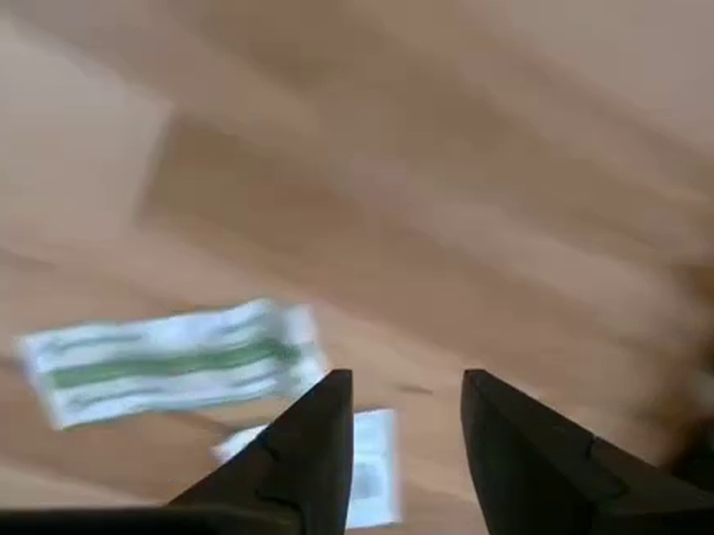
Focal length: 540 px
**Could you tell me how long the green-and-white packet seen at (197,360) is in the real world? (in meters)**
around 0.085m

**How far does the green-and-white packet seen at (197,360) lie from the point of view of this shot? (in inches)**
Its depth is about 6.4in.

